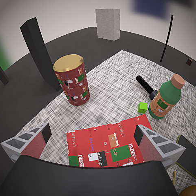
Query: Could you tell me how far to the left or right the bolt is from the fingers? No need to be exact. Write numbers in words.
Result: right: one hundred fifty-six millimetres
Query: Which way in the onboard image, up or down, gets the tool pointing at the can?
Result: up
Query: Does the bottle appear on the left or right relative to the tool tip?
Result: right
